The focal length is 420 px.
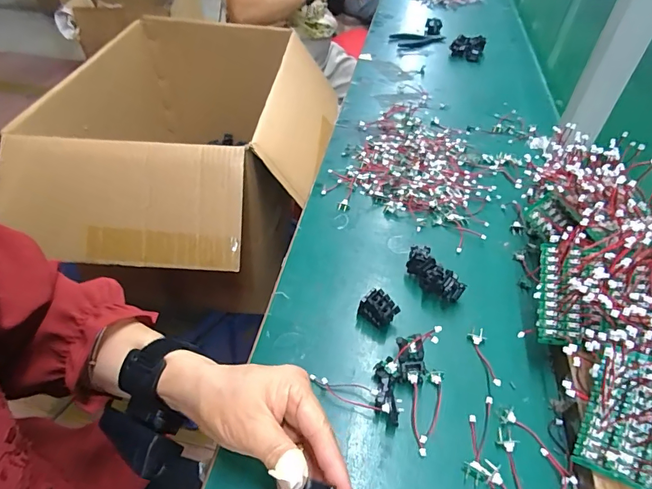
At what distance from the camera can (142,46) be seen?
98.0 centimetres

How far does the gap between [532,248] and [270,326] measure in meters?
0.291

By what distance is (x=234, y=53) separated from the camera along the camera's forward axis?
3.157 feet

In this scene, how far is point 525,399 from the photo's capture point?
1.123 feet

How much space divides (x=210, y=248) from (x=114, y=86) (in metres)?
0.709

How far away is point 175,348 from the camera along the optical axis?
32.0 centimetres

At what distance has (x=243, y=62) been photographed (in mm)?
971

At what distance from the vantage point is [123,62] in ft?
3.289

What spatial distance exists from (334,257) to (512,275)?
0.185m

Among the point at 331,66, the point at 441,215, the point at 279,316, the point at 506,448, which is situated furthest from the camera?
the point at 331,66

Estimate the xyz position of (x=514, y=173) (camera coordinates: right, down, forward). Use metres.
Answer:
(0.251, -0.095, 0.564)

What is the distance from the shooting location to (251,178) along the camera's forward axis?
610mm

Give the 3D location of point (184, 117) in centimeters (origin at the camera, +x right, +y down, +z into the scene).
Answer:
(-37.0, -33.1, 107.9)

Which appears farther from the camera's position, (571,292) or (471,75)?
(471,75)

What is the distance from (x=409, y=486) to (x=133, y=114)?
1085mm

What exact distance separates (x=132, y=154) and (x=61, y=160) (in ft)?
0.326

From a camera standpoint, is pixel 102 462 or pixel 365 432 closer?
pixel 365 432

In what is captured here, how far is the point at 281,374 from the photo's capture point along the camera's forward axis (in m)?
0.280

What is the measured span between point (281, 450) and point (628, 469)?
221 millimetres

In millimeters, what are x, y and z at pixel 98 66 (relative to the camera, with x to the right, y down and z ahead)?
(-552, -429, 994)

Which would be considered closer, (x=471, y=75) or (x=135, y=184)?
(x=135, y=184)

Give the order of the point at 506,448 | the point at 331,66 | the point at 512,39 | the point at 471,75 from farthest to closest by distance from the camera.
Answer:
the point at 331,66 → the point at 512,39 → the point at 471,75 → the point at 506,448

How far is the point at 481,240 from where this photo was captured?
467 millimetres
